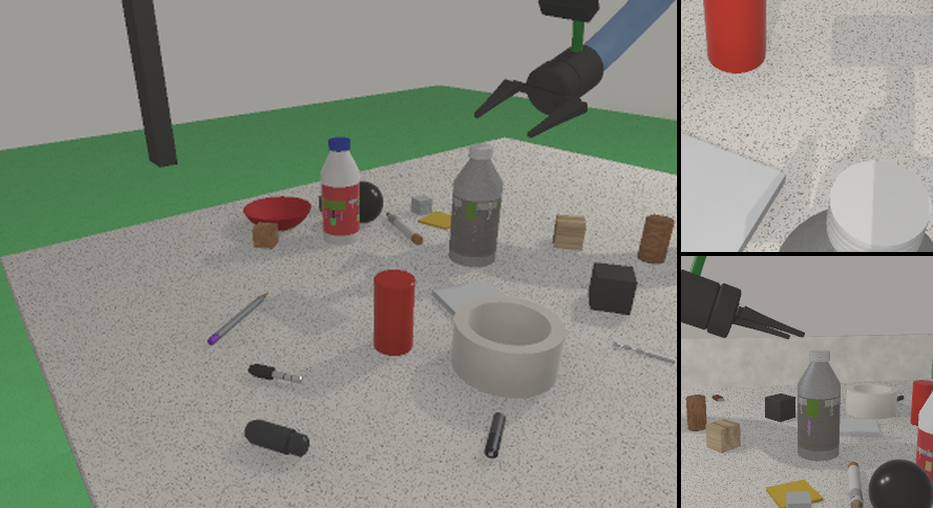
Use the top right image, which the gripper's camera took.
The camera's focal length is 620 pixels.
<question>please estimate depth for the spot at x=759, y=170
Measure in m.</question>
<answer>0.37 m</answer>
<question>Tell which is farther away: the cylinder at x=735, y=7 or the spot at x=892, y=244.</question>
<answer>The cylinder at x=735, y=7</answer>
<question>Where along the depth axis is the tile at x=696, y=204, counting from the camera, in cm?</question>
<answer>35 cm</answer>
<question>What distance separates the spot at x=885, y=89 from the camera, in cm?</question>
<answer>43 cm</answer>
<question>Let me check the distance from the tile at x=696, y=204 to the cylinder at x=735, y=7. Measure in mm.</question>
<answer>124 mm</answer>
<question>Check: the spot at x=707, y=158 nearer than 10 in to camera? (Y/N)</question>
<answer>N</answer>
